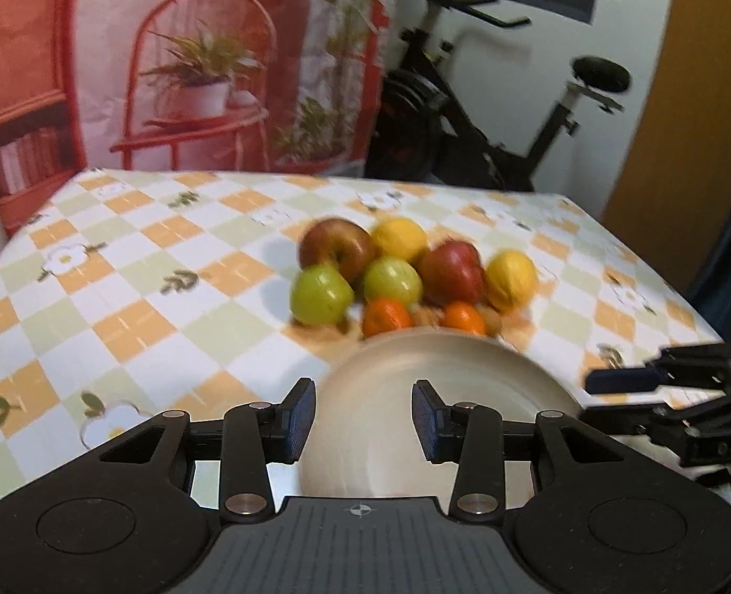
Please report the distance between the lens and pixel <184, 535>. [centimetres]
Somewhere near 5 centimetres.
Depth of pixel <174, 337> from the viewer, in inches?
It's 11 inches away.
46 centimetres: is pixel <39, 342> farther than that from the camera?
no
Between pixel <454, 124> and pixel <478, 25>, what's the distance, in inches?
The distance is about 20 inches.
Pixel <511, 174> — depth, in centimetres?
Roughly 123 centimetres.
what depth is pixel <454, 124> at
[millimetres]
Roughly 1294 millimetres from the viewpoint.
